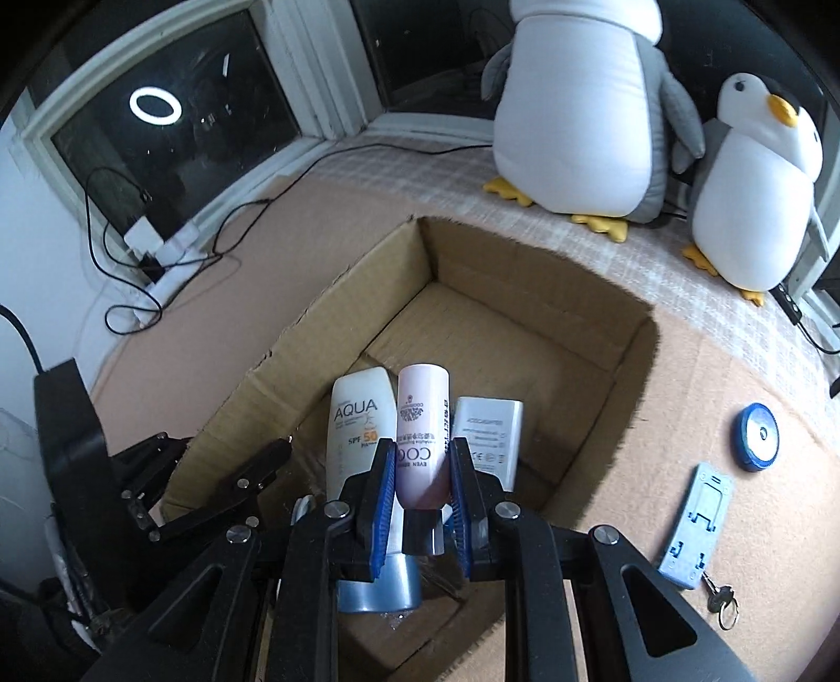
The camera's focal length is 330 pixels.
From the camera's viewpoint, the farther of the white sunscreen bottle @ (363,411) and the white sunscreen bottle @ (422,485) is the white sunscreen bottle @ (363,411).
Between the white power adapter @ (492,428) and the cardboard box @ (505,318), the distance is 89 millimetres.
